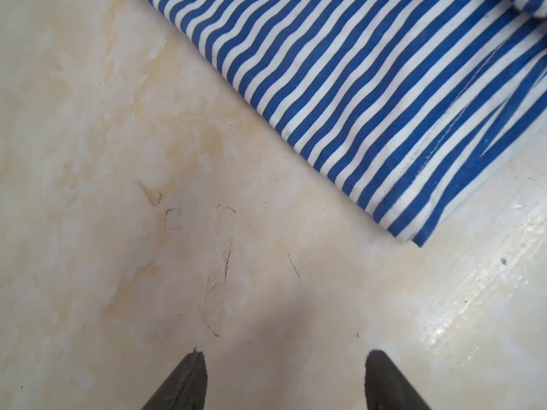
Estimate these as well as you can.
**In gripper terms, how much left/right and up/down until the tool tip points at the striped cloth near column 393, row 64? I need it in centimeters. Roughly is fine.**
Right: 5 centimeters and up: 8 centimeters

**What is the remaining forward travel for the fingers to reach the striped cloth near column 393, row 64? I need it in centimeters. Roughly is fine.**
8 centimeters

